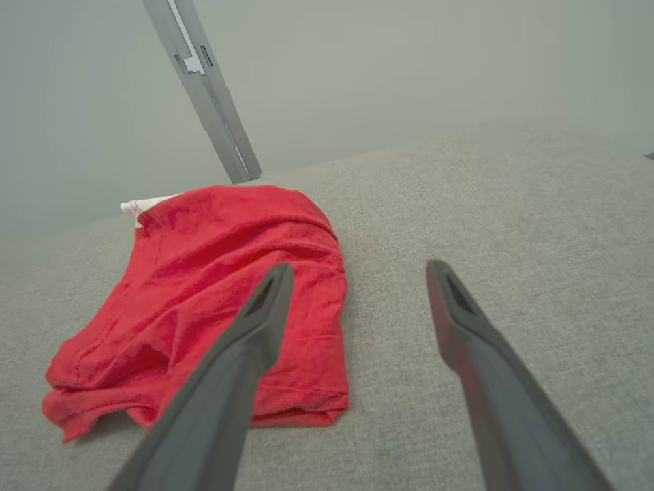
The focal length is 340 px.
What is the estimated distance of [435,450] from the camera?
151 millimetres

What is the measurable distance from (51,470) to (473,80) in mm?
775

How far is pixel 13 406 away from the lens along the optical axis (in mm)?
226

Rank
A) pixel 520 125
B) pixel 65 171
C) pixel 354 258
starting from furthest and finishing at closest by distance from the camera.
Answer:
pixel 65 171, pixel 520 125, pixel 354 258

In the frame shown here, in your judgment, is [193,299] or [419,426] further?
[193,299]

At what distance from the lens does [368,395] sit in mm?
176

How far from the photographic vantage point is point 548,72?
0.62 m

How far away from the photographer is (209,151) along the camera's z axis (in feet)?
2.33

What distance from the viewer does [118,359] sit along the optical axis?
18.2 cm

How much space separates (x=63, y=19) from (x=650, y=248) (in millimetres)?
841

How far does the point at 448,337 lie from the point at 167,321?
151 millimetres

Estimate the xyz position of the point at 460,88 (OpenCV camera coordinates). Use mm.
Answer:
(266, -312, 645)

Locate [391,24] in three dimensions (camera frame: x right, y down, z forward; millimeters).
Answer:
(113, -390, 578)

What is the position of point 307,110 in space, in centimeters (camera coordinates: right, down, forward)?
(-3.9, -27.1, 67.2)

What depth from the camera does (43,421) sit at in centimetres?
21.1

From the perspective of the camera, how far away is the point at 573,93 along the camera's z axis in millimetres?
648

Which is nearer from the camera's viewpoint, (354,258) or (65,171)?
(354,258)

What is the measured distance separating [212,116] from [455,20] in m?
0.49

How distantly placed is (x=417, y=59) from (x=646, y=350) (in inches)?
24.02

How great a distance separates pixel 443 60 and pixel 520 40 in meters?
0.15

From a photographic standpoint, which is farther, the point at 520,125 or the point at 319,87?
the point at 319,87

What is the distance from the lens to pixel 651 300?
17.4 centimetres

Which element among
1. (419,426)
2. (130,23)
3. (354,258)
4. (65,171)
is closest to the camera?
(419,426)
